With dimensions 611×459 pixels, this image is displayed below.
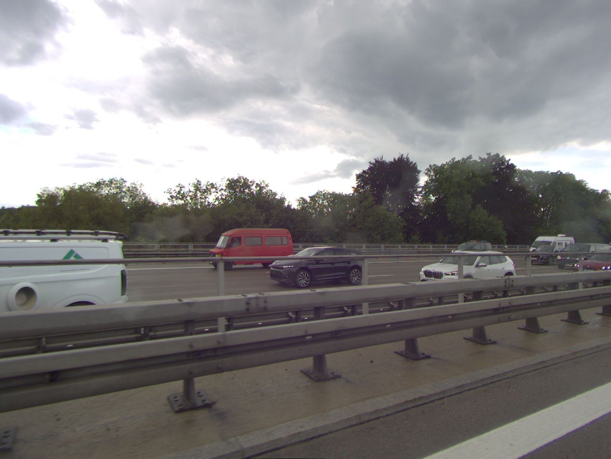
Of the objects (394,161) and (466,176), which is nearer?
(466,176)

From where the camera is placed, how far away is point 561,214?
252 ft

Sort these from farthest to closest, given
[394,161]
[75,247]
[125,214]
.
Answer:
[394,161] → [125,214] → [75,247]

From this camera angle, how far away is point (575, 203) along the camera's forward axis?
78459 mm

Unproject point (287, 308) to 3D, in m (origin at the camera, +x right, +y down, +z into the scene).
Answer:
(-0.18, 0.73, 3.63)

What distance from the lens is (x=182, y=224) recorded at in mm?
40796

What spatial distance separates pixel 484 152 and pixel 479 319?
7342cm

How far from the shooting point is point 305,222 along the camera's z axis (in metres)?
54.6

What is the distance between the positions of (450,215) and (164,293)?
58.4 m

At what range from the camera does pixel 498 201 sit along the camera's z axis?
2583 inches

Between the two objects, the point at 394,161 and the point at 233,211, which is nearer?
the point at 233,211

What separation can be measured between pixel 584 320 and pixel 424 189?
64778 millimetres

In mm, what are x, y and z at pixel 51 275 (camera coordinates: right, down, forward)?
(-4891, 860, 7059)

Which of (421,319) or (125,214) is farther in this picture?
(125,214)

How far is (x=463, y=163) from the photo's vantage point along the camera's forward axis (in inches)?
2528

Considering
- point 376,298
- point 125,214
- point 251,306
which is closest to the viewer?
point 251,306

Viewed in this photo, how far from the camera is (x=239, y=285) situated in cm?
1484

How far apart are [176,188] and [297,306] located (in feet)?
261

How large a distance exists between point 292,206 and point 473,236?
34404mm

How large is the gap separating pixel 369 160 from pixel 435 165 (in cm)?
1624

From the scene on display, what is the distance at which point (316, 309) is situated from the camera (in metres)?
3.68

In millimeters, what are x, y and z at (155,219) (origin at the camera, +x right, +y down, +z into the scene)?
(-15399, -1005, 38121)

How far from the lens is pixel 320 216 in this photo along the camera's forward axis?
59.5 m
